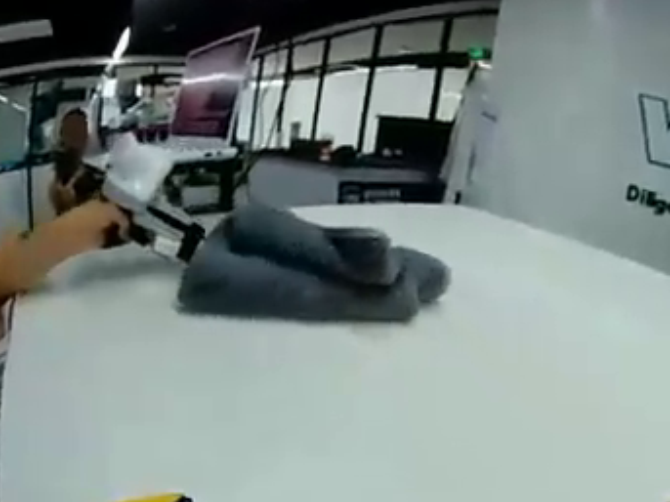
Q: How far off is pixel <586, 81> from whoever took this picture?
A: Approx. 225.3 centimeters.
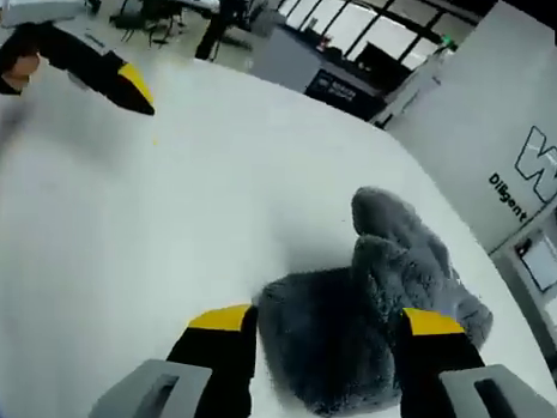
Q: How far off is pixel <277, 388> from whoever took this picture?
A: Approx. 14.0 centimeters.
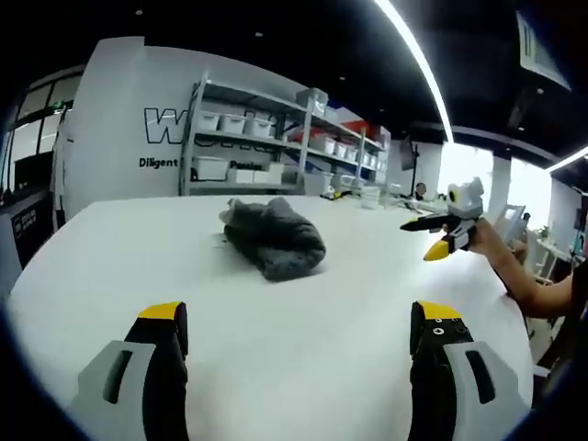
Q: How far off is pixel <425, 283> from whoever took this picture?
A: Approx. 28.9 centimeters.
